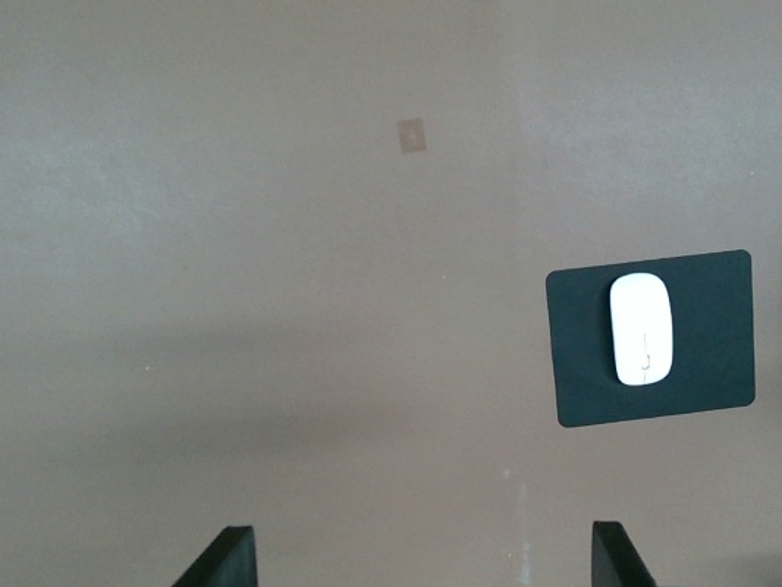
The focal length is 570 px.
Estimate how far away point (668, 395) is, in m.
0.584
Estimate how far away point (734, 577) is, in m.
0.620
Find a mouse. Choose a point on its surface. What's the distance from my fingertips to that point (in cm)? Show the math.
Where the fingertips would meet: at (426, 534), depth ≈ 16.4 cm
Mouse: at (641, 316), depth ≈ 55.4 cm
Ahead = object depth - fingertip depth = 55.4 - 16.4 = 39.0 cm
Right of the fingertips ≈ 18.5 cm
Down from the fingertips ≈ -6.5 cm
Distance = sqrt(ahead^2 + right^2 + down^2) = sqrt(39.0^2 + 18.5^2 + (-6.5)^2) = 43.7 cm
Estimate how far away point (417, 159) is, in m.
0.538
